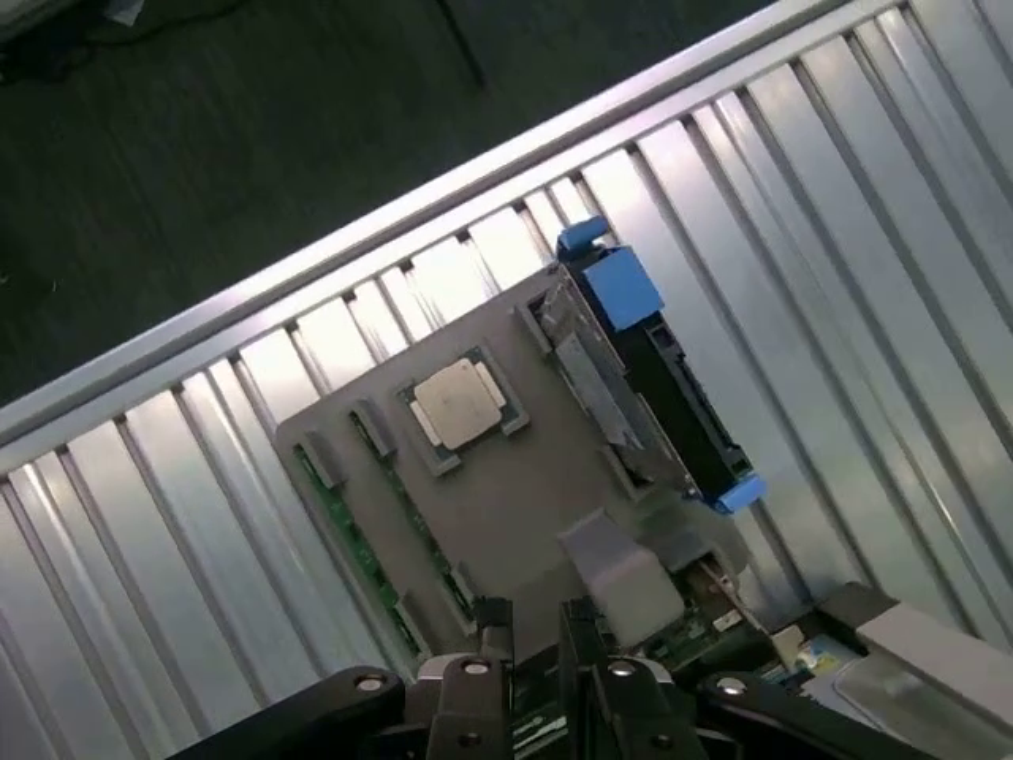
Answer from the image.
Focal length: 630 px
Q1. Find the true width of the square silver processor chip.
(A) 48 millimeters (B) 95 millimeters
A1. (A)

